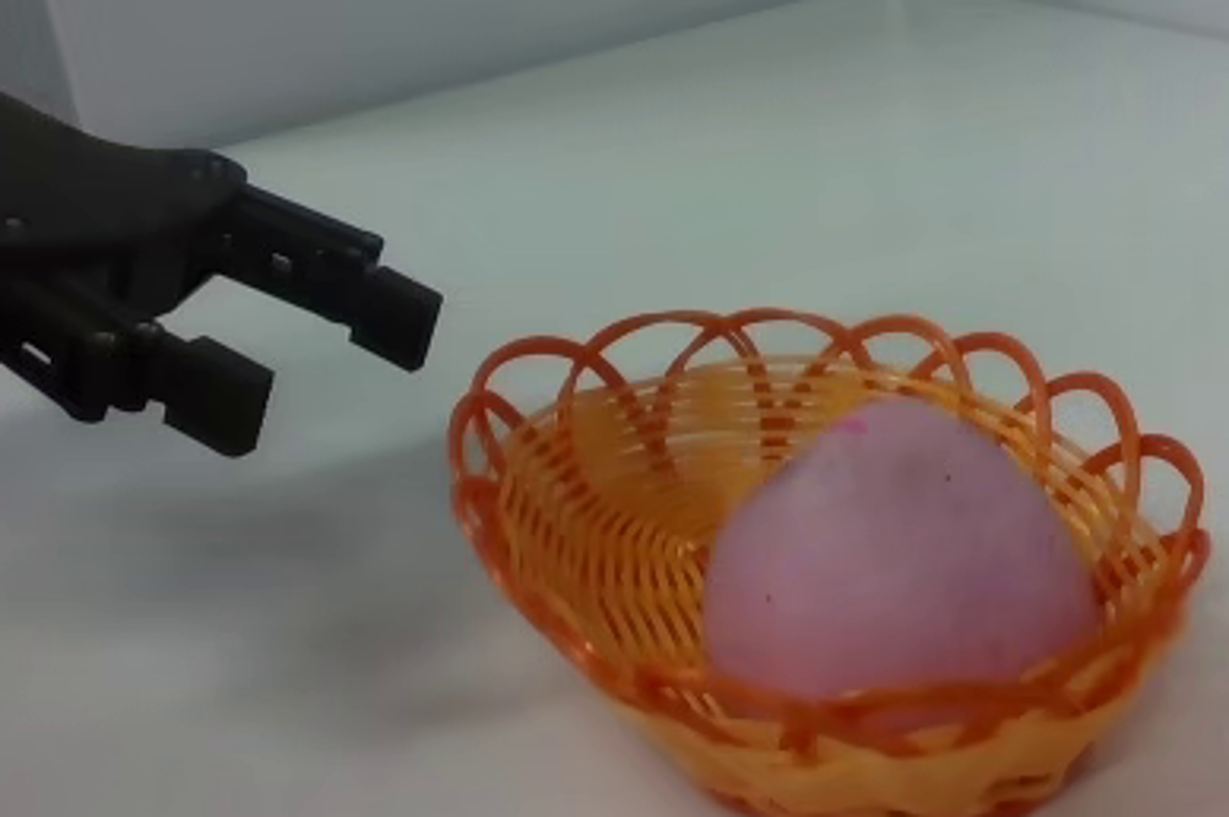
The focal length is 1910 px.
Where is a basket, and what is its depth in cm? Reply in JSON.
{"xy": [590, 498], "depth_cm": 40.4}
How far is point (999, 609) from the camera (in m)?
0.295
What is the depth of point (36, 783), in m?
0.370
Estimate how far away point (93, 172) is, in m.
0.411
